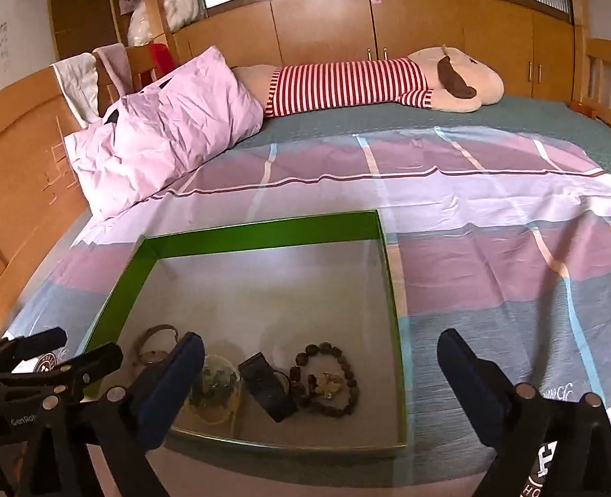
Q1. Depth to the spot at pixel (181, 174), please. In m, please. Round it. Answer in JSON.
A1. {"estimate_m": 0.62}

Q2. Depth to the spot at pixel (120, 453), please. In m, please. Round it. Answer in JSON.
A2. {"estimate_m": 0.04}

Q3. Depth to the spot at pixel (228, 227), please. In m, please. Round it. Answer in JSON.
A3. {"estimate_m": 0.29}

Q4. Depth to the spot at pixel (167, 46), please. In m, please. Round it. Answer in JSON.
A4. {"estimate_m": 0.85}

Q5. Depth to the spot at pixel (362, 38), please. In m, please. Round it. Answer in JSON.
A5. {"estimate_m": 0.87}

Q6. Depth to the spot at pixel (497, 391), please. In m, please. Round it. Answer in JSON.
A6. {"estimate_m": 0.06}

